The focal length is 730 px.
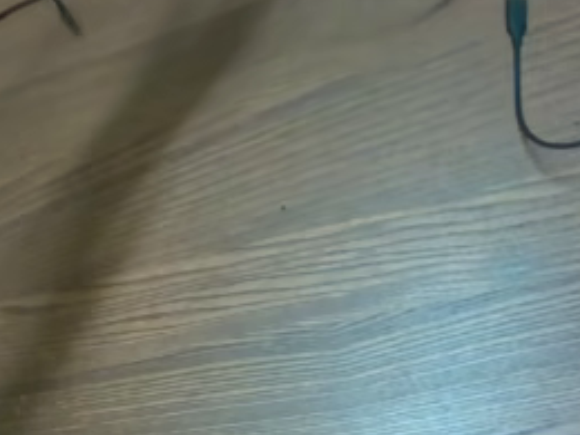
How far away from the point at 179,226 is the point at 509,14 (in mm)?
297

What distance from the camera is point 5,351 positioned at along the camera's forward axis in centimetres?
57.3

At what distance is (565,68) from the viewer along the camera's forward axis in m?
0.54

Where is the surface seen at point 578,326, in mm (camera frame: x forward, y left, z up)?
(477, -184, -71)

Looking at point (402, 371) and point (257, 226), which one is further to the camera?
point (257, 226)

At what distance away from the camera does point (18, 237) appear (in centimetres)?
60.9

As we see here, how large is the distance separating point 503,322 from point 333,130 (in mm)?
192

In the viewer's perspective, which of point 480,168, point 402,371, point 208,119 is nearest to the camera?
point 402,371

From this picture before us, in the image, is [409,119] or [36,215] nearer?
[409,119]

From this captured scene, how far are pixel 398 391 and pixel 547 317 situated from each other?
0.11m

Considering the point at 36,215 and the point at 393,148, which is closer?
the point at 393,148

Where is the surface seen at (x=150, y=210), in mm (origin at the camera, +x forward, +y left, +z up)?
(586, 115, 5)

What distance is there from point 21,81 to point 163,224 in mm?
224

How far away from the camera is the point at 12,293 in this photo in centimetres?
59.2

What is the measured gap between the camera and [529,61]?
0.55 meters

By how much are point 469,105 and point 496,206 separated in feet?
0.27

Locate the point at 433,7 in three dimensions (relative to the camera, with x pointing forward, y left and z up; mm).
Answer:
(587, -111, 164)

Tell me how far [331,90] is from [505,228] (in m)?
0.17

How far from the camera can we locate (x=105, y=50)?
659 mm

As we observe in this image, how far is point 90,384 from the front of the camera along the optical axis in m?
0.54

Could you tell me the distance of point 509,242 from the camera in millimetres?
507

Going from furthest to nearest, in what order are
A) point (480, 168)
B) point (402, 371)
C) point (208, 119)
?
point (208, 119) > point (480, 168) > point (402, 371)

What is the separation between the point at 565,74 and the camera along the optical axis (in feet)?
1.77
